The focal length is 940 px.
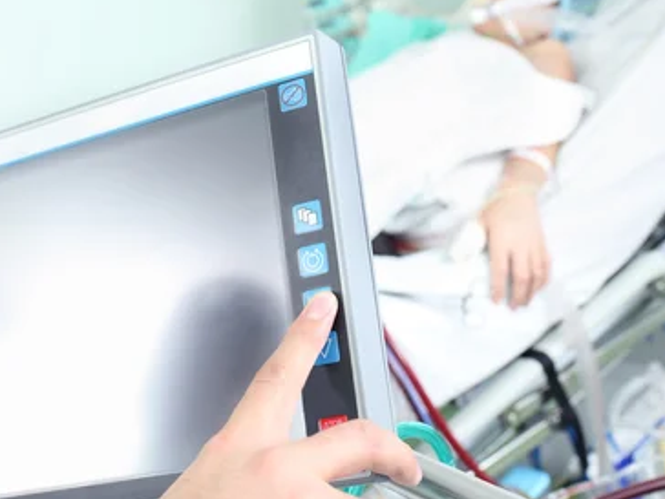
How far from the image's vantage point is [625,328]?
1.46 meters

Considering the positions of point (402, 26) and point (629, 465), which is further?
point (402, 26)

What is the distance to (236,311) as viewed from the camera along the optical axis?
63cm

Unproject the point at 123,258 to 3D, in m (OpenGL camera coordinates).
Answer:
(-0.15, -0.01, -0.68)

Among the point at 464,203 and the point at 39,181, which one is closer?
the point at 39,181

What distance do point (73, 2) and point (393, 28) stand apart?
0.67 m

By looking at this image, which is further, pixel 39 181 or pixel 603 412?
pixel 603 412

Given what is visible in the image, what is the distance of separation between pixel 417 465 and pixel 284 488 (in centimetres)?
9

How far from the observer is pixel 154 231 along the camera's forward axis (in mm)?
666

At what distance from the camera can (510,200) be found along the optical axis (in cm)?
131

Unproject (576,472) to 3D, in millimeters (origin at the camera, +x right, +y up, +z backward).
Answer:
(390, -356, -1507)

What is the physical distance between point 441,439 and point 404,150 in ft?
2.31

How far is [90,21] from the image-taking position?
1962 millimetres

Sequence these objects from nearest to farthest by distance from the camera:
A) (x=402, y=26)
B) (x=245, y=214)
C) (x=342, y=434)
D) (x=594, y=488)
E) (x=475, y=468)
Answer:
(x=342, y=434), (x=245, y=214), (x=475, y=468), (x=594, y=488), (x=402, y=26)

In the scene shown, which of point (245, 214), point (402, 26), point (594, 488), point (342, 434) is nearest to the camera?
point (342, 434)

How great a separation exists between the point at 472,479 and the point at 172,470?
21cm

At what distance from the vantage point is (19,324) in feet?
2.36

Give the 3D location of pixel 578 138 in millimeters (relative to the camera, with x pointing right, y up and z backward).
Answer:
(374, 170, -1415)

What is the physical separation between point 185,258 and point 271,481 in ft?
0.68

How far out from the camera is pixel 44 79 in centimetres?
188

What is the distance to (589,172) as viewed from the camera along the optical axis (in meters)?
1.39

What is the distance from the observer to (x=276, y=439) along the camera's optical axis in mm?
516

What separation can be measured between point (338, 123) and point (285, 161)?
0.04 metres
